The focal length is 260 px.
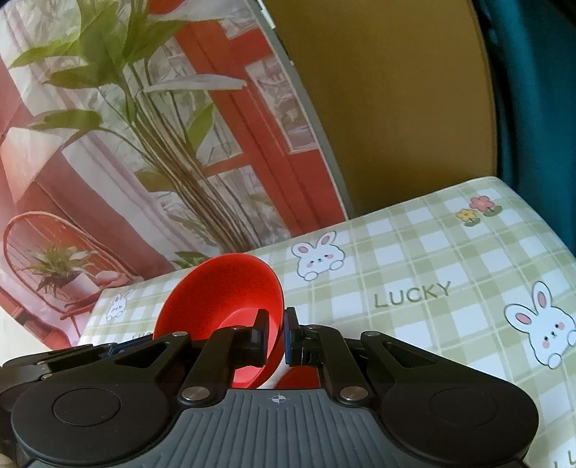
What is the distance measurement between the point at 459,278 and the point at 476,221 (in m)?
0.11

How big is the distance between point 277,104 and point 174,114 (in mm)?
150

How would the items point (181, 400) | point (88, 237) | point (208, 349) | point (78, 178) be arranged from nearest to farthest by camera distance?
point (181, 400) → point (208, 349) → point (78, 178) → point (88, 237)

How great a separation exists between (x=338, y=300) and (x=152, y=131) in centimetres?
36.3

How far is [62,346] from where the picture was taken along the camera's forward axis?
79.6 cm

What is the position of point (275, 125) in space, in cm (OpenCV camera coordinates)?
(0.0, -18.0, 35.9)

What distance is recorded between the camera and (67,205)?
1.419ft

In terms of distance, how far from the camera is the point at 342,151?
44.0 centimetres

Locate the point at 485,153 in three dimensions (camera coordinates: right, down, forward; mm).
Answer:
(365, -168, 340)

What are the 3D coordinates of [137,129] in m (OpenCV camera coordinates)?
(-0.215, -0.189, 0.351)

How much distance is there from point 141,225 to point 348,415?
1.770 ft

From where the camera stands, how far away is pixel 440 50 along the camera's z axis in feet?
0.85

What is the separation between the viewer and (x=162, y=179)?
16.62 inches

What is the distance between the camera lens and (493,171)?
353mm

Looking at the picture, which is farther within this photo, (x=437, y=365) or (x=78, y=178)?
(x=78, y=178)

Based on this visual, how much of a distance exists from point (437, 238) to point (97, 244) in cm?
66.1

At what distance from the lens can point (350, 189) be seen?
48.1cm

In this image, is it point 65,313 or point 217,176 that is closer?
point 217,176

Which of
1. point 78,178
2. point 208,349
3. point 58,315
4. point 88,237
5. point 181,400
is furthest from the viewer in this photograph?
point 58,315

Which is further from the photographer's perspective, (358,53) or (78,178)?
(78,178)

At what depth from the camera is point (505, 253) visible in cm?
24.5

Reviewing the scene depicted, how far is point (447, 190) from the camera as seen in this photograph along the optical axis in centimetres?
37.7

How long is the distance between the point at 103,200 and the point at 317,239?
409mm
